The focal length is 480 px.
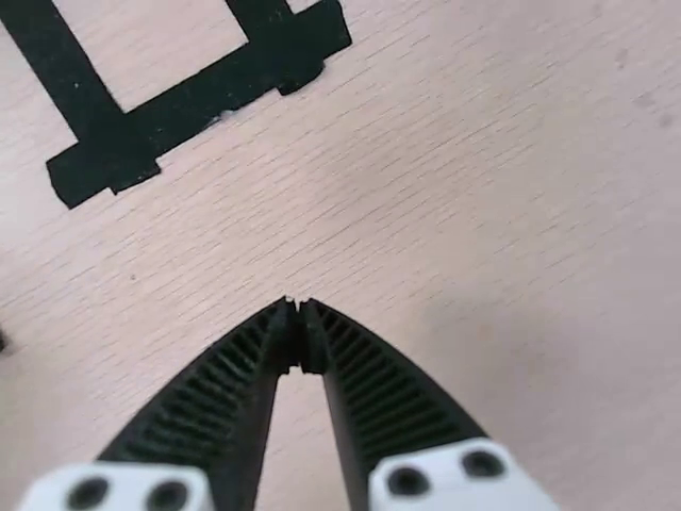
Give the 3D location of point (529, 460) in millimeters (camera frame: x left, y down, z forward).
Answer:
(-72, 78, 178)

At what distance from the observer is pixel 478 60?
0.172 meters

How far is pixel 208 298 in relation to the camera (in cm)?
17.2

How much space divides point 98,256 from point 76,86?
2.32 inches

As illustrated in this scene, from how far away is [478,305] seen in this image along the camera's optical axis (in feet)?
0.574

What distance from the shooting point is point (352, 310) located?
0.570 ft

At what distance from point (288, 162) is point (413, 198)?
0.152 feet

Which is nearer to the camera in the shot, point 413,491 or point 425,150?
point 413,491

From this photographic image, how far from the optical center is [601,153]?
174 millimetres

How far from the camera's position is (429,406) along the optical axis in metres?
0.091

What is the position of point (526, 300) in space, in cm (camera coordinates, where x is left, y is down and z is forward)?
(-7.0, 1.9, 17.5)

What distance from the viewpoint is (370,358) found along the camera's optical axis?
0.348ft

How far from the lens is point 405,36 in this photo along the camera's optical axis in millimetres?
171

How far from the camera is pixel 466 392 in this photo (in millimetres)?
176

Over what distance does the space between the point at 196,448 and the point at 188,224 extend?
10.2 centimetres

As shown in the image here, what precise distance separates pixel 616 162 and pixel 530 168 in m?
0.031

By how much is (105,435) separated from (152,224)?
7.8cm

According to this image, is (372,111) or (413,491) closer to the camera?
(413,491)

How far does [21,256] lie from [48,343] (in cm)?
3.2

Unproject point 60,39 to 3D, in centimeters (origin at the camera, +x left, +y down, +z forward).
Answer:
(9.4, -7.2, 16.7)

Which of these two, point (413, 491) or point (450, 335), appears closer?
point (413, 491)
